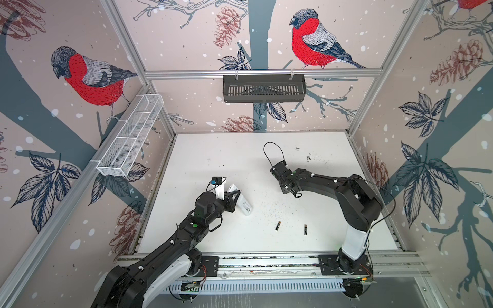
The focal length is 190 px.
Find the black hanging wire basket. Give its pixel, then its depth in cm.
(238, 89), 97.9 cm
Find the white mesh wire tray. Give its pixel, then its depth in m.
(132, 133), 0.818 m
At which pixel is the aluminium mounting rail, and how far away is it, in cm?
(272, 265), 75.9 cm
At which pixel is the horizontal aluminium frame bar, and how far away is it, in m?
(234, 73), 0.935 m
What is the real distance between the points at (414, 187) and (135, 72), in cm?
137.4
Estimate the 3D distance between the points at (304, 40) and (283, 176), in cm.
64.2
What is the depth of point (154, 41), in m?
0.866
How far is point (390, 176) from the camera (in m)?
0.911
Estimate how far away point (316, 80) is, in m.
1.028
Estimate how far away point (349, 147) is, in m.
1.173
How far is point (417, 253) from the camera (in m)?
0.773
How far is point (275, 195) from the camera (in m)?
0.954
